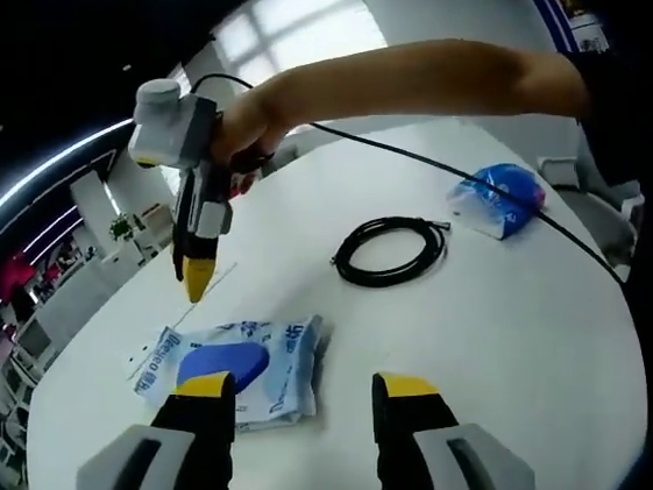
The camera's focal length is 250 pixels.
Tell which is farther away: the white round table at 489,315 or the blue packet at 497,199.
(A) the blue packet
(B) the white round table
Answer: A
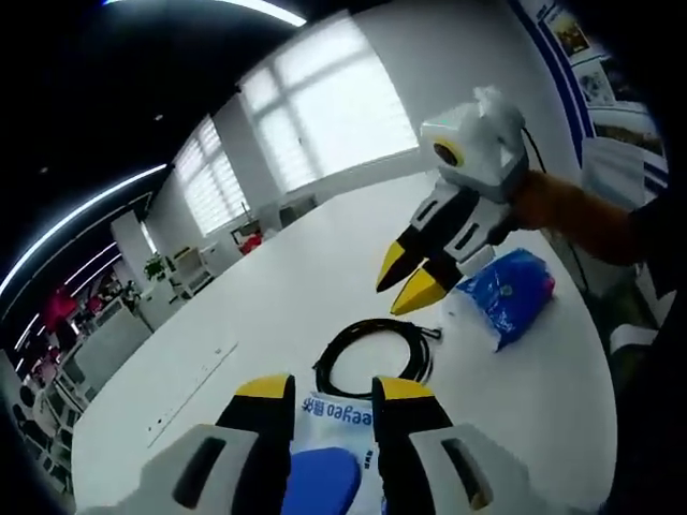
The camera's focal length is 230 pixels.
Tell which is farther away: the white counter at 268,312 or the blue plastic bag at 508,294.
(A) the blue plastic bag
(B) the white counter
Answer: B
